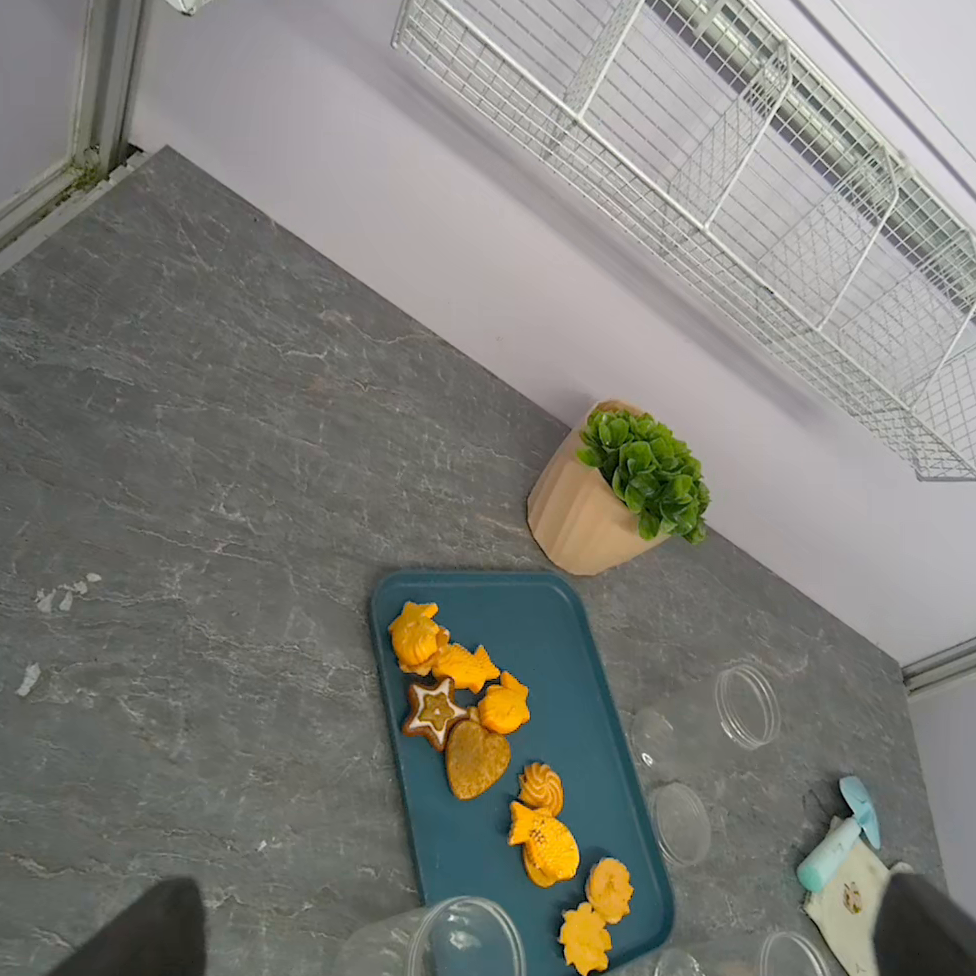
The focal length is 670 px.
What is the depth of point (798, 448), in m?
0.775
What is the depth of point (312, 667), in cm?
47.7
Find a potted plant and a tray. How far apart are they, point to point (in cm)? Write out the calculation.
Potted plant: pixel (618, 497), depth ~ 55.9 cm
Tray: pixel (518, 613), depth ~ 60.6 cm
Gap across the image ~ 12.6 cm
Depth gap = 60.6 - 55.9 = 4.7 cm
Total distance = sqrt(gap across the image**2 + depth gap**2) = sqrt(12.6**2 + 4.7**2) = 13.4 cm
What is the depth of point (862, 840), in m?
0.716
